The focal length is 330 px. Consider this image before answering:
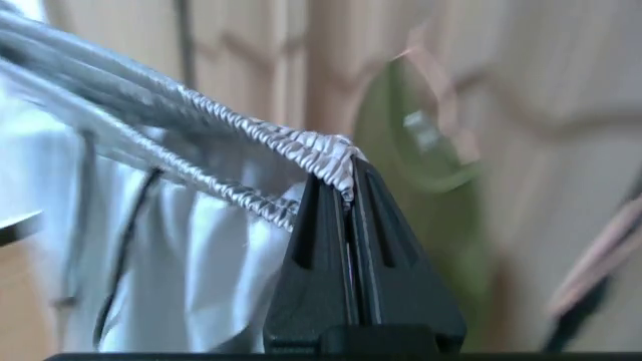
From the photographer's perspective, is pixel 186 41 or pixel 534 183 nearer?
pixel 534 183

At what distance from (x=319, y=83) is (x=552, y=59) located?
1.350 feet

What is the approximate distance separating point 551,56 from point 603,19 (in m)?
0.063

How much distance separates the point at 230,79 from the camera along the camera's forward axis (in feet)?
2.658

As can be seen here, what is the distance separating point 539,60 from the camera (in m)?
0.458

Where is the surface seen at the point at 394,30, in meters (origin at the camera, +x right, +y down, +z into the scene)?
(0.122, -0.258, 0.542)

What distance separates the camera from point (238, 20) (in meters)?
0.731

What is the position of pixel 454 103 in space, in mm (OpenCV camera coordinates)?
(217, -131, 529)

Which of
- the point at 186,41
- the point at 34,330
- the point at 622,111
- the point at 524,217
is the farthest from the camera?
the point at 34,330

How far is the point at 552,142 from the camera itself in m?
0.490

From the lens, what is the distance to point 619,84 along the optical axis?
417 millimetres

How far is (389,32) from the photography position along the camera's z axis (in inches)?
21.50

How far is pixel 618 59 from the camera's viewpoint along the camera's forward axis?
0.408 metres

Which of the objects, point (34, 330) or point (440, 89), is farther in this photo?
point (34, 330)

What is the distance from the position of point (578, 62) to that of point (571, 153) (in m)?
0.130

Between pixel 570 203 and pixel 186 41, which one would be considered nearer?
pixel 570 203

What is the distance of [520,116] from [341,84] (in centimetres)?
32.4

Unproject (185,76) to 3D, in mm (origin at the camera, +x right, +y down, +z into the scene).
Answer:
(-368, -290, 868)

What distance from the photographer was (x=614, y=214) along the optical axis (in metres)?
0.468

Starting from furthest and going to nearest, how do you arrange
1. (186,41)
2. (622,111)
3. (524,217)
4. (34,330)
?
(34,330) > (186,41) > (524,217) > (622,111)

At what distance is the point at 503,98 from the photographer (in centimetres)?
49.7

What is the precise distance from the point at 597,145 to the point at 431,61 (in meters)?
0.266

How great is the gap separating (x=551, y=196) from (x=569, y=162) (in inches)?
2.37
